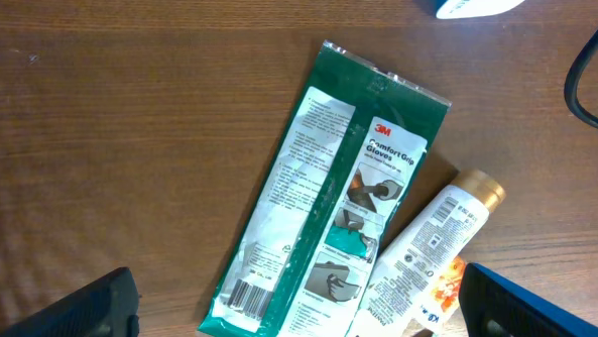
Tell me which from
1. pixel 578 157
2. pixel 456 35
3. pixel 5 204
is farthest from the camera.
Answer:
pixel 578 157

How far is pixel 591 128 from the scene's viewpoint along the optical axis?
14.95 inches

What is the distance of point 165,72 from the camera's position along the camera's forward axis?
0.305m

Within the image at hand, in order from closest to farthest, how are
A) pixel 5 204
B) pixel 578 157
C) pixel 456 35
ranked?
pixel 5 204 < pixel 456 35 < pixel 578 157

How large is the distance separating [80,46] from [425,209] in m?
0.360

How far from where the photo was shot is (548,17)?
366 mm

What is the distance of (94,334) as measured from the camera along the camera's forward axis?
0.080 metres

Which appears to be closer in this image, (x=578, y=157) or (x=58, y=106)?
(x=58, y=106)

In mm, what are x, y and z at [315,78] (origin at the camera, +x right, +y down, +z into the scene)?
(16, -88, 318)

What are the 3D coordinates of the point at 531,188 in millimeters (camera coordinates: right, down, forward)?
(269, 23, 373)

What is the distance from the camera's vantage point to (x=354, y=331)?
0.322 metres

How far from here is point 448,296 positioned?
33.9 centimetres

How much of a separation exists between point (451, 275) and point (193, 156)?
287 millimetres

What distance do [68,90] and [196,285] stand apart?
0.215 metres

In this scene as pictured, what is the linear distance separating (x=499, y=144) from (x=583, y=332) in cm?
35.4

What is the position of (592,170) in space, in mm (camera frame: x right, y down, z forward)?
(349, 2, 384)

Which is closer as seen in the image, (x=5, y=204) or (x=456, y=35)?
(x=5, y=204)

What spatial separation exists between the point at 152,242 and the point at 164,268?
0.092 feet

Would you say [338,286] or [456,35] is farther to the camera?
[456,35]

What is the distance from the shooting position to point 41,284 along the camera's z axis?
300mm

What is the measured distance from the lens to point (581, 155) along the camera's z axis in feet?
1.249

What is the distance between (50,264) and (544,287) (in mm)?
529

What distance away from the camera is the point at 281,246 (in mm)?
314
